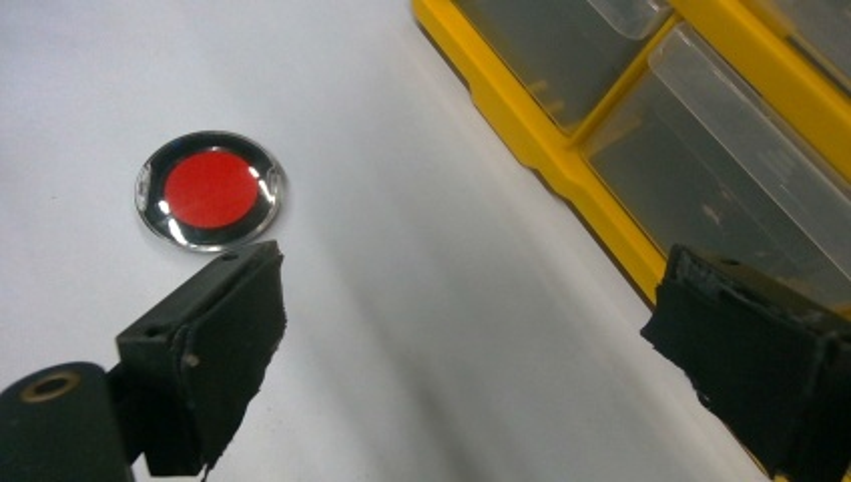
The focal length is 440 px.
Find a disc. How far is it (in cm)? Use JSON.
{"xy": [211, 189], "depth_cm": 19.8}
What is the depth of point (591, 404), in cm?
20.1
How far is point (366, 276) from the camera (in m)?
0.205
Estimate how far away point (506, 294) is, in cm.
21.5
